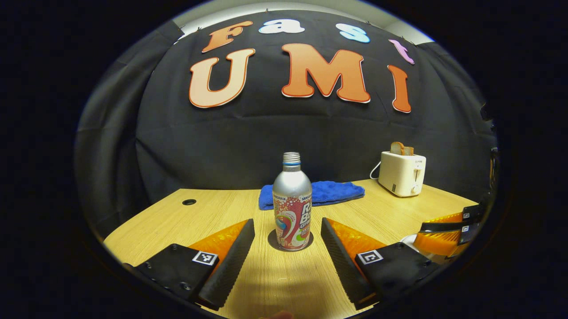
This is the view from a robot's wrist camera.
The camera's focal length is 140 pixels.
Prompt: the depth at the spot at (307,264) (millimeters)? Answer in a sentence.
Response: In this image, the depth of the spot at (307,264) is roughly 174 millimeters.

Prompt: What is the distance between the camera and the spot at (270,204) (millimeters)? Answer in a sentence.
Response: Along the camera's viewing axis, the spot at (270,204) is 390 millimeters out.

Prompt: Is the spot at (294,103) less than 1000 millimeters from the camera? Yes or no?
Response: Yes

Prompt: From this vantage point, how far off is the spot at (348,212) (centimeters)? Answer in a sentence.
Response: In camera coordinates, the spot at (348,212) has a depth of 33.7 centimeters.

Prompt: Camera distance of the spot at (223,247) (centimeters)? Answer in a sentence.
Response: Looking through the camera, the spot at (223,247) is about 8.8 centimeters away.

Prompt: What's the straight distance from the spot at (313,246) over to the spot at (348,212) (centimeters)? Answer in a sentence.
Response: Going straight from the spot at (313,246) to the spot at (348,212) covers 16.7 centimeters.

